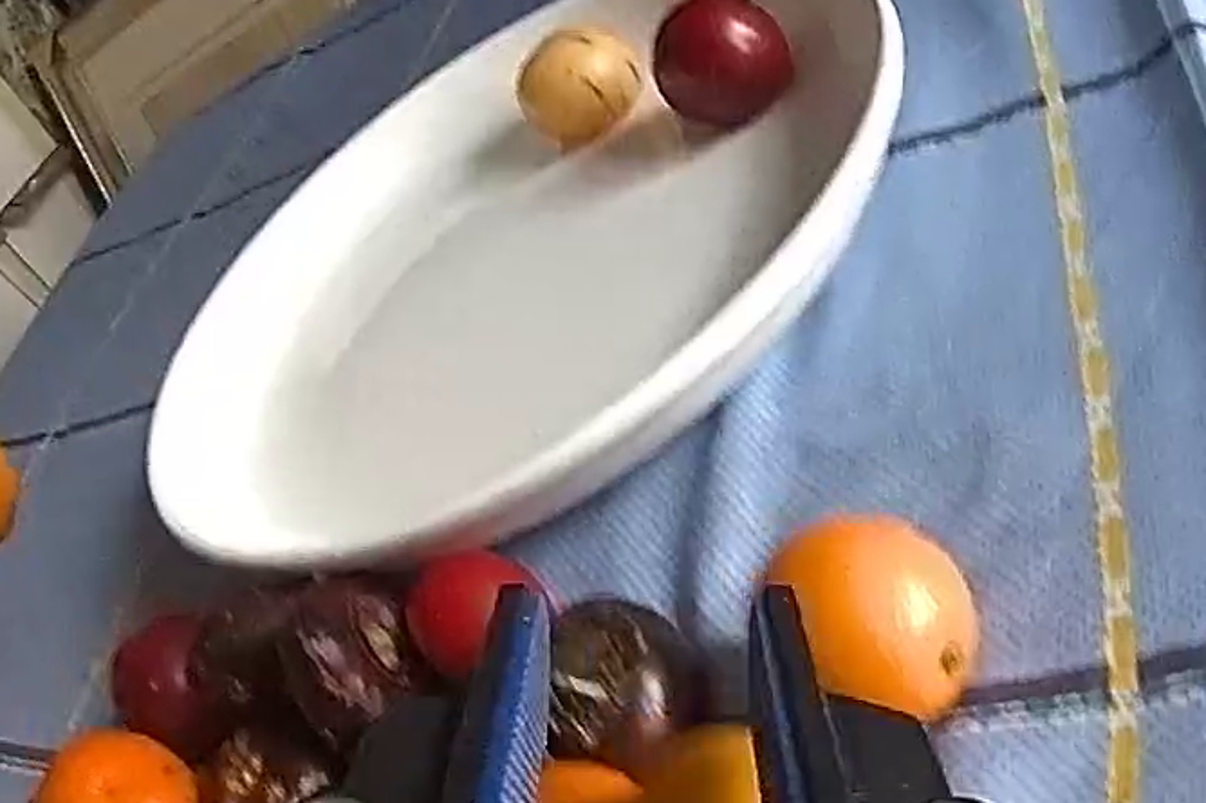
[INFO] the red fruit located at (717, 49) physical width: 4.1cm
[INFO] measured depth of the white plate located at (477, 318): 33.3cm
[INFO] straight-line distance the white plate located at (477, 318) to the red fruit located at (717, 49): 10.7cm
